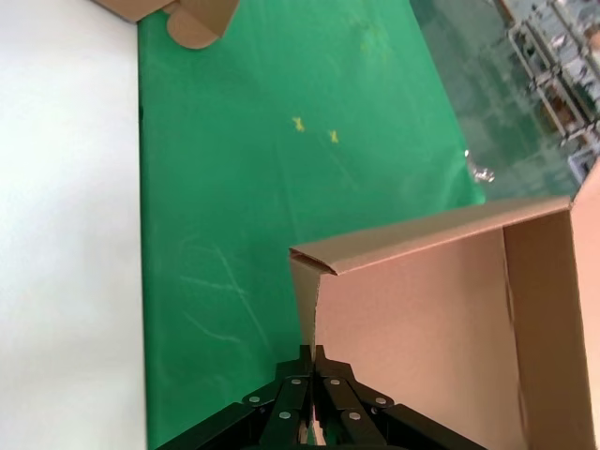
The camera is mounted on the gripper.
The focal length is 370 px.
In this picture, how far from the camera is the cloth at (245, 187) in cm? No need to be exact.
32 centimetres
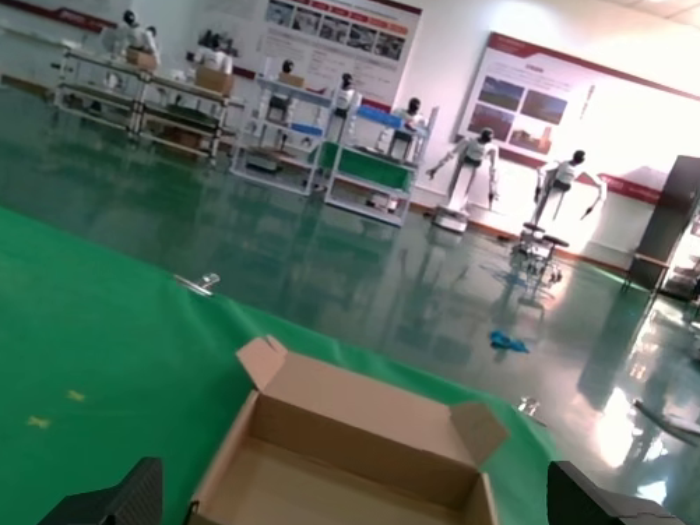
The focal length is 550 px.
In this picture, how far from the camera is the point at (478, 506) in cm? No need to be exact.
50 centimetres
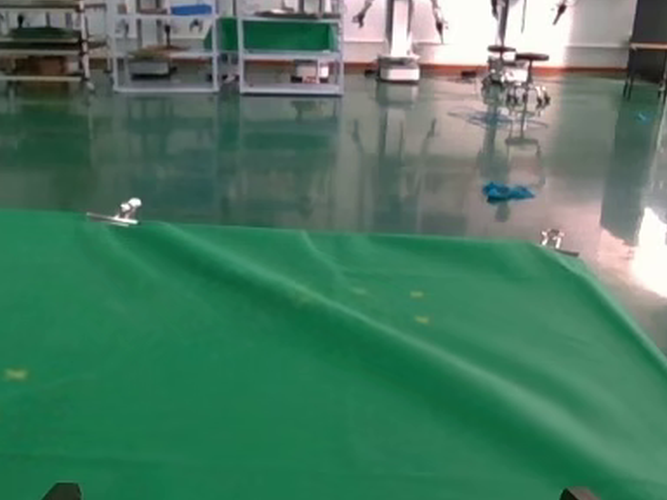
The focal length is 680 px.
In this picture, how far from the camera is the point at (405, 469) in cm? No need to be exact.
45 centimetres
